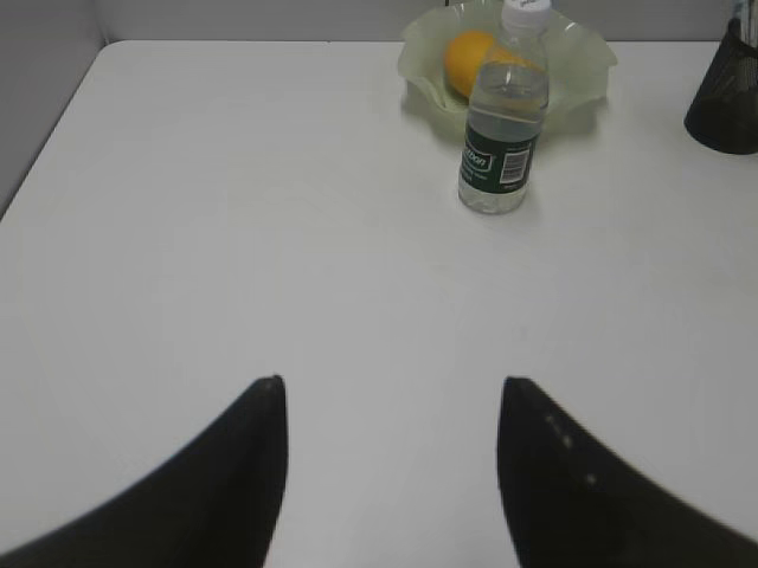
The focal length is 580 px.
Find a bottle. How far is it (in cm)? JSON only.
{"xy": [509, 95], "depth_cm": 41.9}
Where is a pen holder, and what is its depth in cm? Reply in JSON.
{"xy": [723, 117], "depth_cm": 54.7}
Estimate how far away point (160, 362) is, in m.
0.397
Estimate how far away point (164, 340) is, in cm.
40.9
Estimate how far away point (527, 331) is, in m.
0.417
